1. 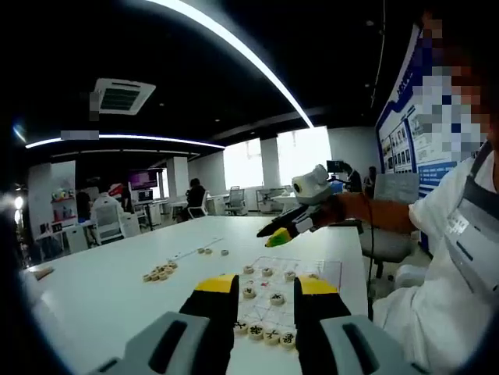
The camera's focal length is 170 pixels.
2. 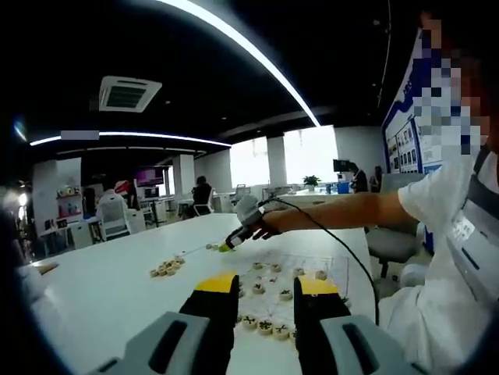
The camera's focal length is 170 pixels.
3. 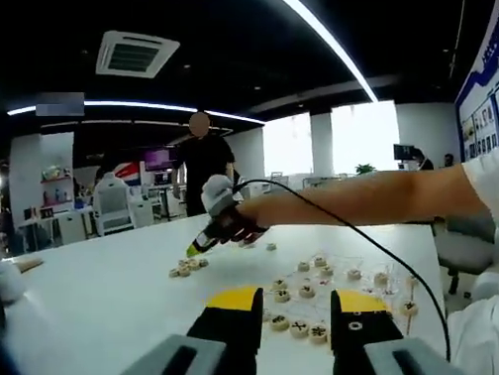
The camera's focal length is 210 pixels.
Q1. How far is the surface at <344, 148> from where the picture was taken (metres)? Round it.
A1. 4.7

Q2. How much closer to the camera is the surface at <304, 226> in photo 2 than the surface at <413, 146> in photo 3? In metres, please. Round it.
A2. 3.1

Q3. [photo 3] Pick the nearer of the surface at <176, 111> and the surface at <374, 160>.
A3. surface at <374, 160>

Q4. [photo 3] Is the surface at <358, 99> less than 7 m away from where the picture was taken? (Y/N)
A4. Y

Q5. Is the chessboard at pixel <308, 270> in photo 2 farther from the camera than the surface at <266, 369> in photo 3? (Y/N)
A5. Y

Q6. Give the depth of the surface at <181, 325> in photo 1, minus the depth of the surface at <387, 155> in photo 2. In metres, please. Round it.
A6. -3.4

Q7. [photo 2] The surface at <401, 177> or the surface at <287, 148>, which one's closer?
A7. surface at <401, 177>

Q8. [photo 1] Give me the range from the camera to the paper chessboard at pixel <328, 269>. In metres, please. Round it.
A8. 0.4

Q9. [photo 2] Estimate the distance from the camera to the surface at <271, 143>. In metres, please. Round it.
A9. 5.4

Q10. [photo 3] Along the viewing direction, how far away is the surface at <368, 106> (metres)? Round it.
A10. 4.2

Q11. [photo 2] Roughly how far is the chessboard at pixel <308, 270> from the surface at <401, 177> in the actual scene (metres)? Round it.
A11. 1.4

